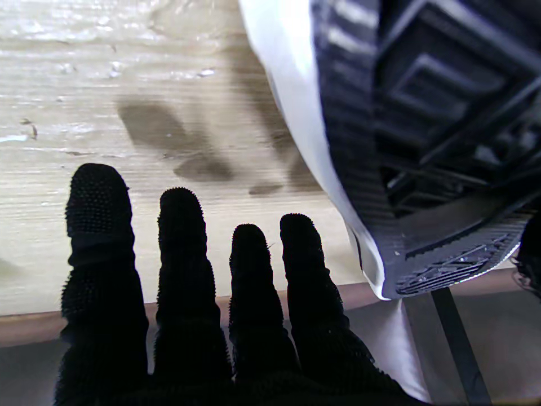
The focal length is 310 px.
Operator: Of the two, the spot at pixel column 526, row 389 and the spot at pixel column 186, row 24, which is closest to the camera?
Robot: Out of the spot at pixel column 526, row 389 and the spot at pixel column 186, row 24, closest to the camera is the spot at pixel column 186, row 24.
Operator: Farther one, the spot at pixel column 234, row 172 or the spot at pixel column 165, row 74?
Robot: Of the two, the spot at pixel column 234, row 172 and the spot at pixel column 165, row 74, the farther is the spot at pixel column 234, row 172.
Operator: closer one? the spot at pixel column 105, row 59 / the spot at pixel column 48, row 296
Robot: Of the spot at pixel column 105, row 59 and the spot at pixel column 48, row 296, the lower depth value goes to the spot at pixel column 105, row 59.
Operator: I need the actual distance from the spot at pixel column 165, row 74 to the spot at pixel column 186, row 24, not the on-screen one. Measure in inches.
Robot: Between the spot at pixel column 165, row 74 and the spot at pixel column 186, row 24, the distance is 0.7 in.
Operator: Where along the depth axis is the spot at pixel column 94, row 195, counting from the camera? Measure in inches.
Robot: The distance between the camera and the spot at pixel column 94, row 195 comes out to 3.4 in.
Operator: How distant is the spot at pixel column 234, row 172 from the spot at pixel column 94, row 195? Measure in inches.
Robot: The segment joining the spot at pixel column 94, row 195 and the spot at pixel column 234, row 172 has a length of 2.8 in.
